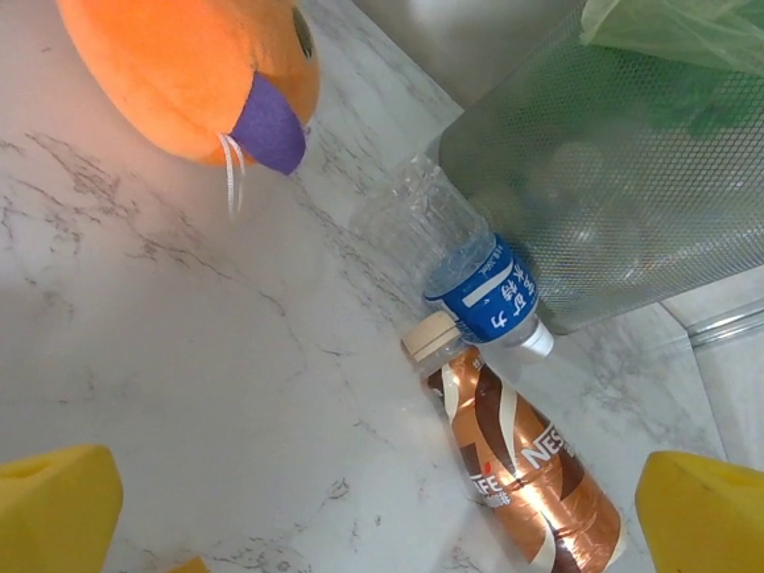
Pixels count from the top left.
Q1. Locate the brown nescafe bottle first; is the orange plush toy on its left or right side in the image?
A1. left

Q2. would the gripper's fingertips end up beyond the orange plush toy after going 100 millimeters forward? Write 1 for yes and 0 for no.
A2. 0

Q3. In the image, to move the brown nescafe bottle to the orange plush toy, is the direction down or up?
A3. up

